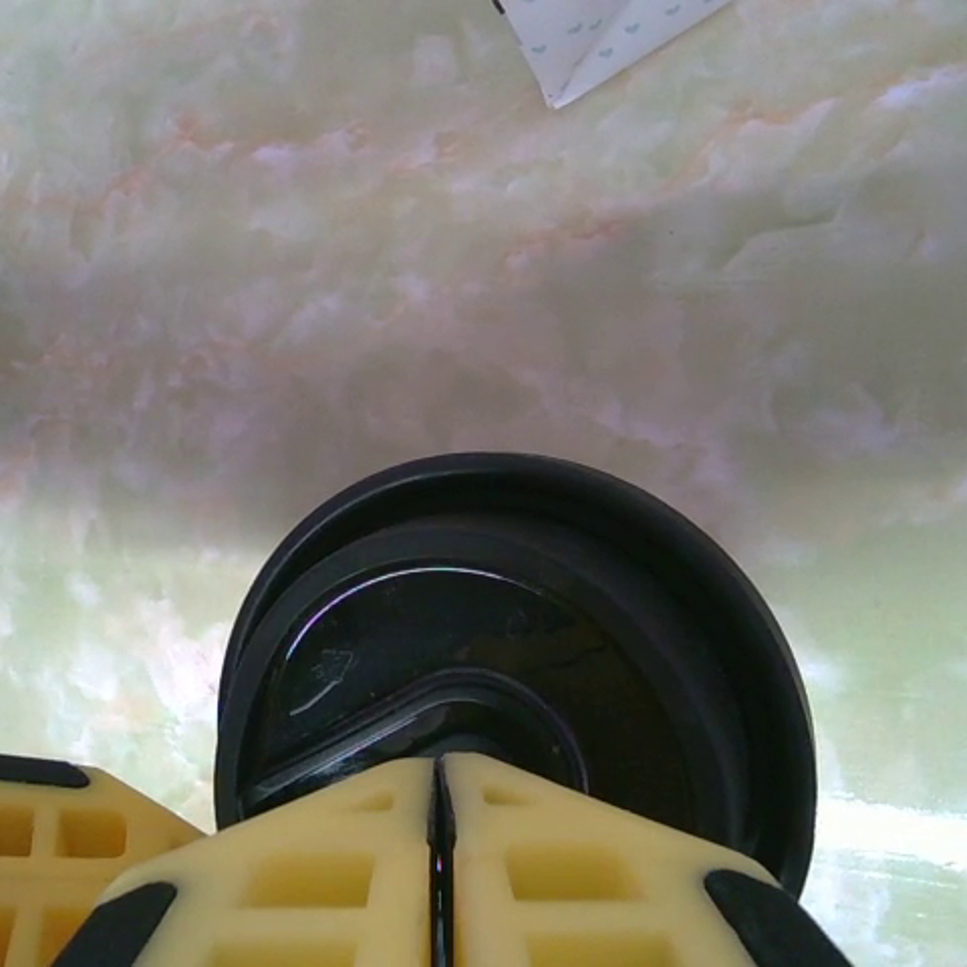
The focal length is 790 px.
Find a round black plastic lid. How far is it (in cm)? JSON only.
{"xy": [520, 609], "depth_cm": 10.8}
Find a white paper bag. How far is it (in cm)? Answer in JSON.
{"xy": [577, 41], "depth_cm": 18.3}
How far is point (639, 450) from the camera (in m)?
0.21
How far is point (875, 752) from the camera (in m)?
0.19
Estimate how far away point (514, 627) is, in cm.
10.8
